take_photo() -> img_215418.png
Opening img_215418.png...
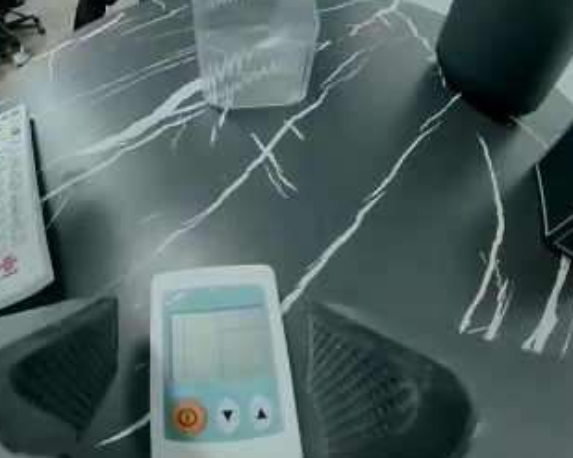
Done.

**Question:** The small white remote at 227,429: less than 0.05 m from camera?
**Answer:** no

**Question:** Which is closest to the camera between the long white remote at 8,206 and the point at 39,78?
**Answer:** long white remote at 8,206

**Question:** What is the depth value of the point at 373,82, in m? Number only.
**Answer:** 0.251

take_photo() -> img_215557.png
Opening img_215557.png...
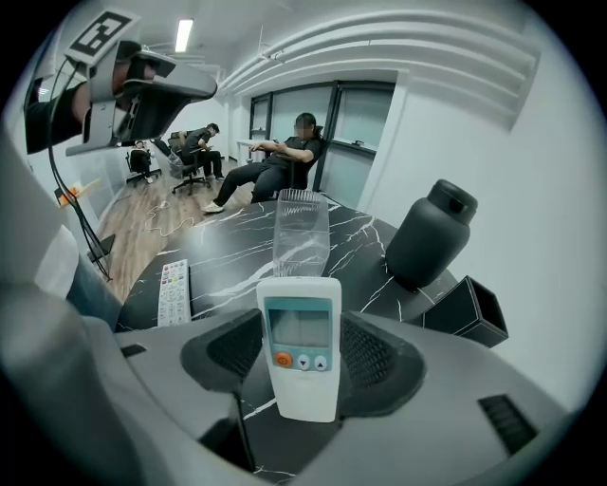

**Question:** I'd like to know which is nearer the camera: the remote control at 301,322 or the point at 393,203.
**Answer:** remote control at 301,322

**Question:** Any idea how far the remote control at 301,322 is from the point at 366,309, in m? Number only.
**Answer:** 0.190

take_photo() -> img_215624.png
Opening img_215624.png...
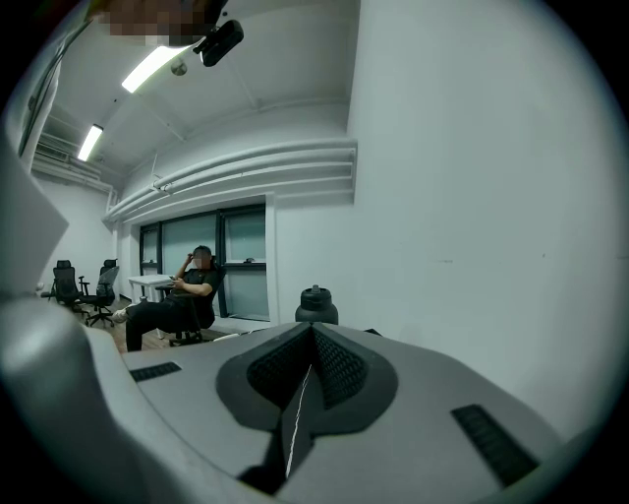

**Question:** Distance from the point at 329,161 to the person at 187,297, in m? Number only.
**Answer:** 1.870

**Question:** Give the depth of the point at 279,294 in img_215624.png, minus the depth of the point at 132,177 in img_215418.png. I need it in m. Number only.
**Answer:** 1.514

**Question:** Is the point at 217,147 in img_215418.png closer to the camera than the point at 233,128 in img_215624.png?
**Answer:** yes

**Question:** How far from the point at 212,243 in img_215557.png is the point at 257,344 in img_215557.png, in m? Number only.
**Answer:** 0.277

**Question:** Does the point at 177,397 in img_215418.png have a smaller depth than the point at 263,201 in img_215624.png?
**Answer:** yes

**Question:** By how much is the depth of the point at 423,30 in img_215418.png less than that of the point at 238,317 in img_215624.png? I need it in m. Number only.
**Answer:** 1.691

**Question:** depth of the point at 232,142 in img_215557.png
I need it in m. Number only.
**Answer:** 3.582

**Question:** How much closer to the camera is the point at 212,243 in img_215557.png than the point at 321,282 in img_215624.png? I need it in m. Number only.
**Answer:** 1.324

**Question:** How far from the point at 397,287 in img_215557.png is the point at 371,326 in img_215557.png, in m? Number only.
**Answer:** 0.271

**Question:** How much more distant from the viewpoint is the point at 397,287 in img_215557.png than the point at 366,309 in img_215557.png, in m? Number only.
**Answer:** 0.047

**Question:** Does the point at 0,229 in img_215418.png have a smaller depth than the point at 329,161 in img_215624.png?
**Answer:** yes

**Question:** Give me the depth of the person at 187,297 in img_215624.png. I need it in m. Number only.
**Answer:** 1.076

